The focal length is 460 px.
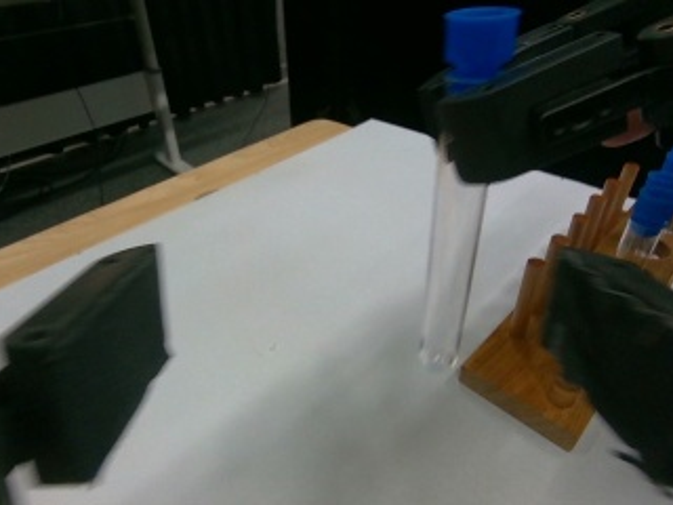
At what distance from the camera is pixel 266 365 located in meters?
0.290

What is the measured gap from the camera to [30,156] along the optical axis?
184.8cm

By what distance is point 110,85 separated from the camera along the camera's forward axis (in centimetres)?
160.3

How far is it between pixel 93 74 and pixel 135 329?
2.006 m

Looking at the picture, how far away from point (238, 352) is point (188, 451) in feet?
0.234

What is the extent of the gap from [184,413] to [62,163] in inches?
80.29

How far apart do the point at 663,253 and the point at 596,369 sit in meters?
0.214

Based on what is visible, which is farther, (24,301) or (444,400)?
(24,301)

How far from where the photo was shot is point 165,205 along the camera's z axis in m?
0.484

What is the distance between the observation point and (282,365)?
0.953 feet

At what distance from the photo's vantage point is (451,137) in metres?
0.111

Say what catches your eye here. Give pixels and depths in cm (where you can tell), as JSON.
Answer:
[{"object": "cap", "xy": [480, 36], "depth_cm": 11.2}, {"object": "tube", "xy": [451, 253]}]

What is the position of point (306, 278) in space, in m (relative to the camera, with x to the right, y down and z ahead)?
(-0.025, 0.021, 0.358)

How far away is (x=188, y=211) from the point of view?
0.437 m

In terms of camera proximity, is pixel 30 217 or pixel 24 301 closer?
pixel 24 301

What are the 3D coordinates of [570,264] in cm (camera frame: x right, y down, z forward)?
(4.1, 0.2, 8.2)

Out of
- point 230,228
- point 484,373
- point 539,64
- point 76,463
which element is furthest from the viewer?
point 230,228

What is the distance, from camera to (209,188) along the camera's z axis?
0.511 meters
